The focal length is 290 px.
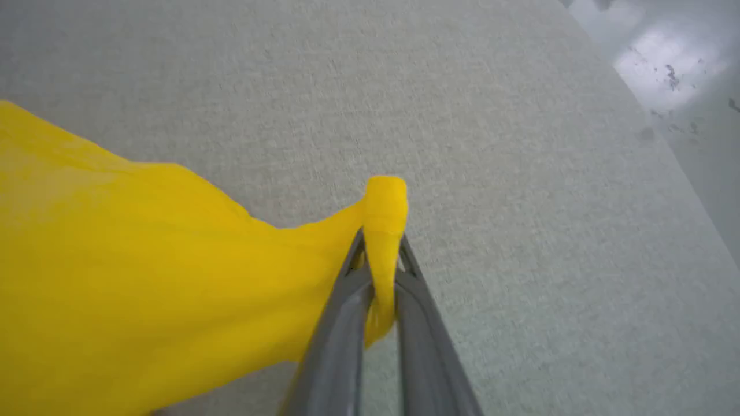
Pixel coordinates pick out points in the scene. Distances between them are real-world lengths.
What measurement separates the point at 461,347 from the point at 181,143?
17.7 cm

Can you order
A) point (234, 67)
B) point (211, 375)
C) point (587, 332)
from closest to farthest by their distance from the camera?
point (211, 375)
point (587, 332)
point (234, 67)

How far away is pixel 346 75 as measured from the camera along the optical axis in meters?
0.183

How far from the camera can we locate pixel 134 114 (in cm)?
15.4

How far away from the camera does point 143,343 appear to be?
0.114 m

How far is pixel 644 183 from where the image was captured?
174mm

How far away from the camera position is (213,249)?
13.1 cm

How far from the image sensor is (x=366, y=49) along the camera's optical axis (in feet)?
0.632

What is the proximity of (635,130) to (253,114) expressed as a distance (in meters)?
0.252

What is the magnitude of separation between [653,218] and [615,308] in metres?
0.066

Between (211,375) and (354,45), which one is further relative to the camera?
(354,45)

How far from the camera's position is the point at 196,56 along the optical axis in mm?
173

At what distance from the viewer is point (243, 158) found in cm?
15.3

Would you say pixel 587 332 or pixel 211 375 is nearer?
pixel 211 375

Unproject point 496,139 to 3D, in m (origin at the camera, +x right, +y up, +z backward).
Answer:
(0.079, 0.042, -0.177)

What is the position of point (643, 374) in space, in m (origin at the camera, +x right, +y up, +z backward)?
(0.140, -0.086, -0.138)

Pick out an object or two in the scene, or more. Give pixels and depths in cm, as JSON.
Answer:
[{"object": "garment", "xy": [115, 259], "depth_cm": 11.7}]

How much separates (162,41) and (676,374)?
34.9 centimetres
